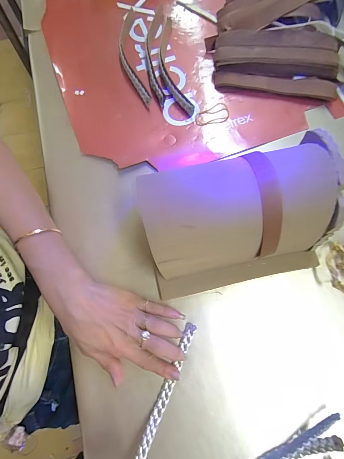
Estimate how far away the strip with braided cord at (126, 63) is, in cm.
38.4
